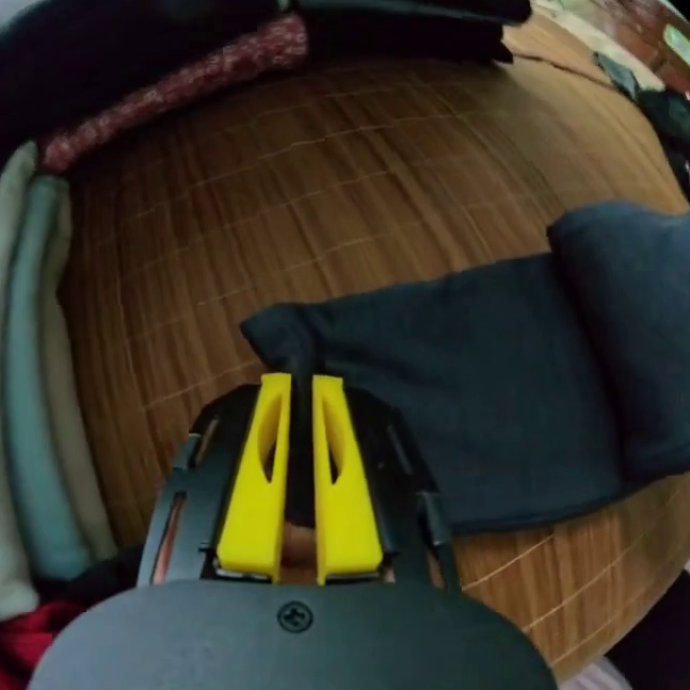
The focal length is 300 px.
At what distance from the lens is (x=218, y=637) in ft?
0.108

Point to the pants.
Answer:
(516, 374)

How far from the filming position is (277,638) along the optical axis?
0.115 ft

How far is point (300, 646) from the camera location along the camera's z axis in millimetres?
35

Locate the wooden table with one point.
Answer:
(334,171)

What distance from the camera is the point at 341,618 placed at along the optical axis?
40 mm

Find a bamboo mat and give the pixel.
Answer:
(376, 149)
